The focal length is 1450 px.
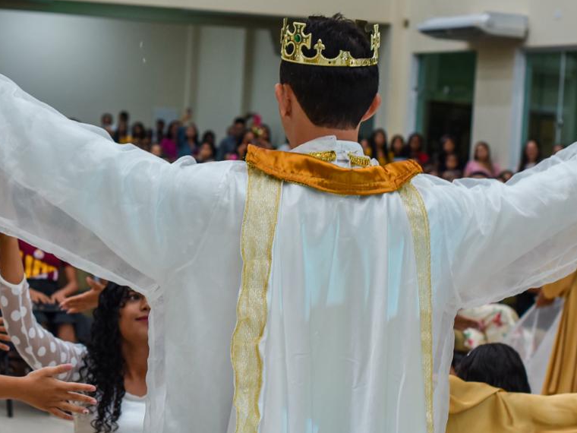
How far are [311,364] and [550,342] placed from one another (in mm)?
5302

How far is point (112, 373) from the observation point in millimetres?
3841

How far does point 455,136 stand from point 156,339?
16283mm

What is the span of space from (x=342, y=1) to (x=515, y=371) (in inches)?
579

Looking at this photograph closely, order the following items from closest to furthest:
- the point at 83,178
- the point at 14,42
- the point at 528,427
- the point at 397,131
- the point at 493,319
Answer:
the point at 83,178
the point at 528,427
the point at 493,319
the point at 397,131
the point at 14,42

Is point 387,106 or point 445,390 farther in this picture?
point 387,106

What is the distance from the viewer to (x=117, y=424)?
3829 mm

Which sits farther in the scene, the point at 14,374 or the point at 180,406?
the point at 14,374

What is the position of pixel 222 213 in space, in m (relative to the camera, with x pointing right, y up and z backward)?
(-0.12, 0.01, -2.55)

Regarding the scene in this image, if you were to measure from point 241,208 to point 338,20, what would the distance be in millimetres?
409

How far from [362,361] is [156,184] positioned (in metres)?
0.48

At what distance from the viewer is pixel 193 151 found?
19.2 m

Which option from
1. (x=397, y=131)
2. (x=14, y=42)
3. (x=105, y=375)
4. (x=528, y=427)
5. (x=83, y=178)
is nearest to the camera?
(x=83, y=178)

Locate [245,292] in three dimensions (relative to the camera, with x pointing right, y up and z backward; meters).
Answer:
(-0.07, -0.13, -2.52)

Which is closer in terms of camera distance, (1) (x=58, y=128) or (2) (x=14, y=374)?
(1) (x=58, y=128)

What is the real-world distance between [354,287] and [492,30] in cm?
1462

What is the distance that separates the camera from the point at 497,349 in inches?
160

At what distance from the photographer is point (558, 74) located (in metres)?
16.7

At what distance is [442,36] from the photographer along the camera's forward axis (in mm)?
17809

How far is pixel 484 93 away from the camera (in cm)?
1795

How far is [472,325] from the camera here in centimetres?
835

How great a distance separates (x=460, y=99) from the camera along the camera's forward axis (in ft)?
60.9

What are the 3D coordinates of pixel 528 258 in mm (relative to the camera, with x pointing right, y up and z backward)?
(451, -80, -2783)
